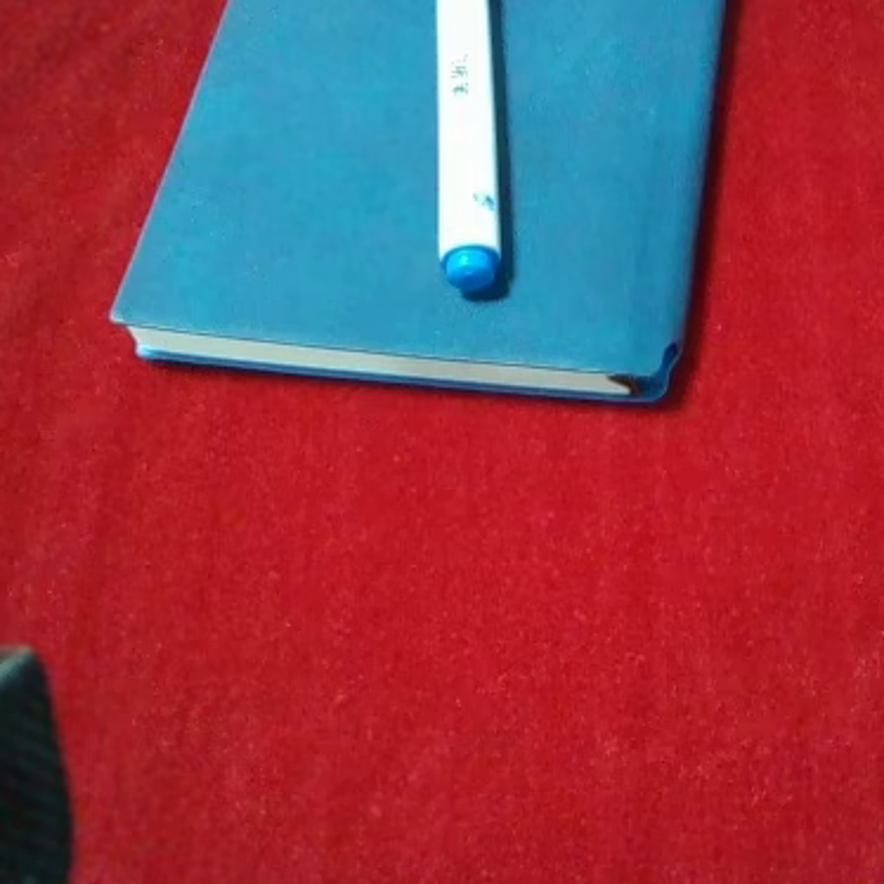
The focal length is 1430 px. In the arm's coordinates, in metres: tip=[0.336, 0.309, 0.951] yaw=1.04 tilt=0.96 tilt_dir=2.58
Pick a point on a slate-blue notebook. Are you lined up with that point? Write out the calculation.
Slate-blue notebook: pixel (284, 256)
Where the gripper would land if it went straight down: below the picture
Error right in the picture ≈ -0.080 m
Error up in the picture ≈ 0.198 m
Picture right, in the arm's axes = (cos(yaw), sin(yaw)) = (cos(1.04), sin(1.04)) = (0.506, 0.862)
Picture up, in the arm's axes = (-sin(yaw), cos(yaw)) = (-0.862, 0.506)
Move = error right · picture right + error up · picture up = -0.080 · (0.506, 0.862) + 0.198 · (-0.862, 0.506) = (-0.211, 0.031) m
Goal = tip + move = (0.336, 0.309) + (-0.211, 0.031) = (0.125, 0.340) m
Distance to move = √((-0.211)² + 0.031²) = 0.213 m
Lined up (within 0.02 m)? 0.213 ≥ 0.02, so no
